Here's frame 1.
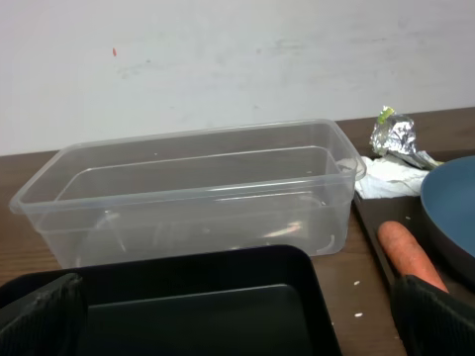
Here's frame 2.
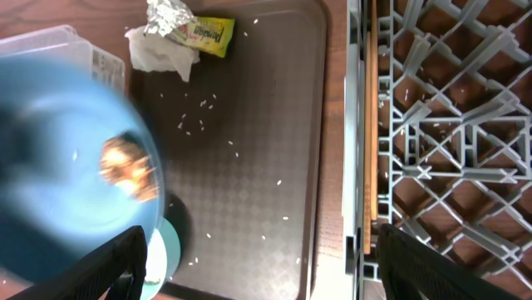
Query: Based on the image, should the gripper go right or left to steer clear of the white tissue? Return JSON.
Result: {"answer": "right"}
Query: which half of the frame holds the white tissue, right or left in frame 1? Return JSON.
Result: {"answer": "right"}
